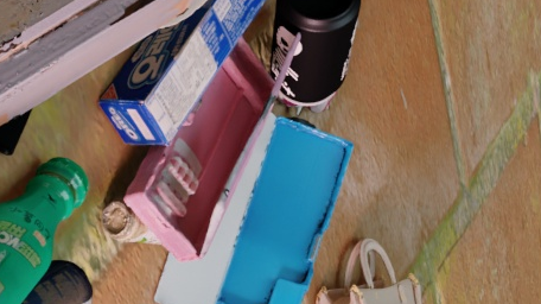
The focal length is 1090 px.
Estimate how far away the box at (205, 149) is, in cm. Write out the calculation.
Edge pixels: (293, 40), (182, 260)
Actual span ≈ 22.3 cm
Span in pixels = √((293 - 182)² + (260 - 40)²) = 246 px
Depth = focal length · actual span / span in pixels = 1090 · 22.3 / 246 = 98.8 cm
